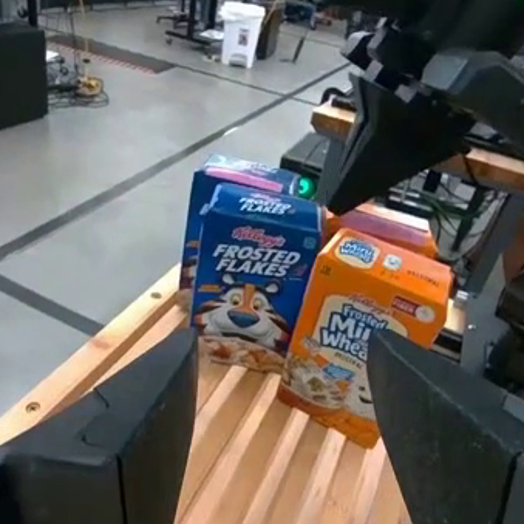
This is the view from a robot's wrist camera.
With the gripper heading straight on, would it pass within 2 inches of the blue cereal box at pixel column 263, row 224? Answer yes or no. Yes
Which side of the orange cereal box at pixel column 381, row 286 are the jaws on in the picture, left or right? Left
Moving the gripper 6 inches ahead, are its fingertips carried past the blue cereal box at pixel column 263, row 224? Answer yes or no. No
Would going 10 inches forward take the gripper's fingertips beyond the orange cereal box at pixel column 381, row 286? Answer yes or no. Yes
